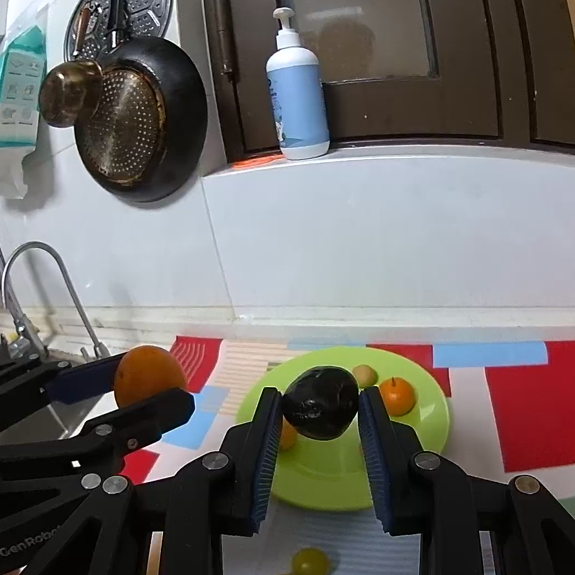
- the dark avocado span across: 3 cm
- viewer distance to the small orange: 32 cm
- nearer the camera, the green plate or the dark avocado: The dark avocado
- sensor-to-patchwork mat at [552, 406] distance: 30 cm
